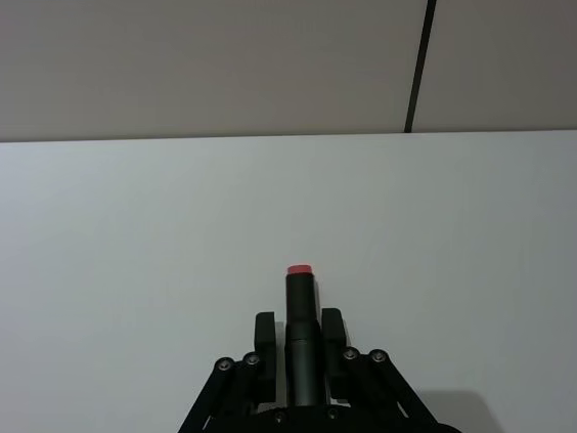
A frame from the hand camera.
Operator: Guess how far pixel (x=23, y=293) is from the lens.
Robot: 215 mm
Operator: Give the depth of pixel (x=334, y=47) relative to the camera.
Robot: 216 mm
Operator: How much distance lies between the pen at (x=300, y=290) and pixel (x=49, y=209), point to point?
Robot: 175 mm
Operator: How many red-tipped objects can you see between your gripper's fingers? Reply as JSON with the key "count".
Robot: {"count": 1}
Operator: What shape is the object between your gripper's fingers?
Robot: Long and cylindrical
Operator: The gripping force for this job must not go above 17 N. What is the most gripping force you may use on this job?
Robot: I may use at most 17 N of gripping force.
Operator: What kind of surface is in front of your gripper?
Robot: A plain white, flat surface
